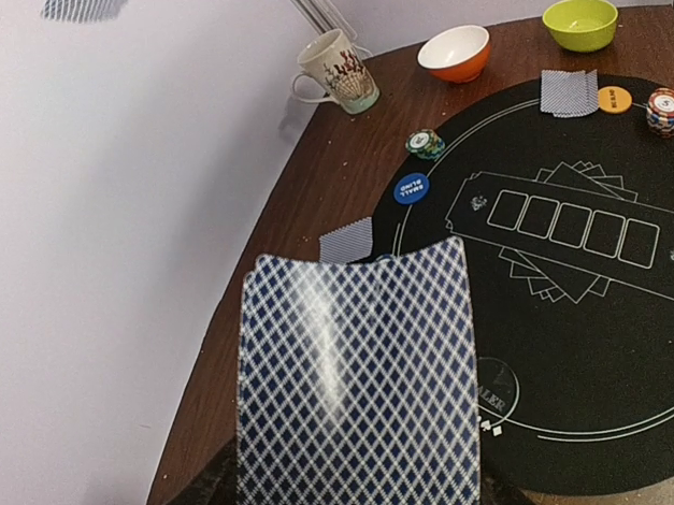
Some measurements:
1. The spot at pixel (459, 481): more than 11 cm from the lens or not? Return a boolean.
false
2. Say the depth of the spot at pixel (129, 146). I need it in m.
0.475 m
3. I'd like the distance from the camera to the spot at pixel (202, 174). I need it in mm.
566 mm
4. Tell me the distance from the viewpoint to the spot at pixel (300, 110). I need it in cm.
70.6 cm
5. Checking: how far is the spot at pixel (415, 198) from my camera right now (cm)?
43.0 cm
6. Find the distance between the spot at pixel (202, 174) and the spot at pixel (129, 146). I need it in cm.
13.4 cm
